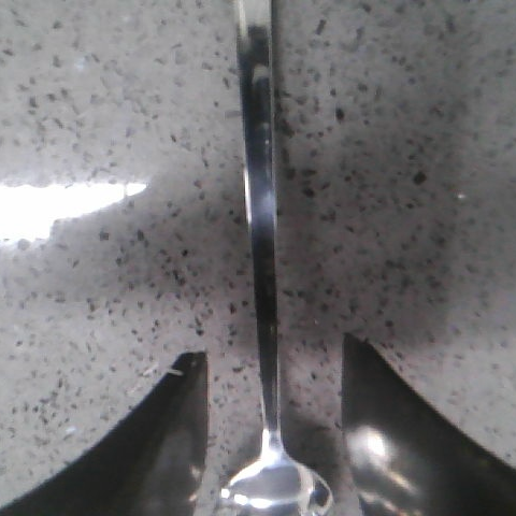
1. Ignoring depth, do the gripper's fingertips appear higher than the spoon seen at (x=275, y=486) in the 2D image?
Yes.
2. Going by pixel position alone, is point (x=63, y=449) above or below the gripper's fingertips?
Point (x=63, y=449) appears below the gripper's fingertips in the 2D image.
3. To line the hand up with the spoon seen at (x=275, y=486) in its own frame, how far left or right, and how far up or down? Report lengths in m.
Shift 0.001 m to the left and 0.056 m down.
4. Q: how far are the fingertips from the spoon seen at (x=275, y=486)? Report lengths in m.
The spoon seen at (x=275, y=486) is 0.064 m away.
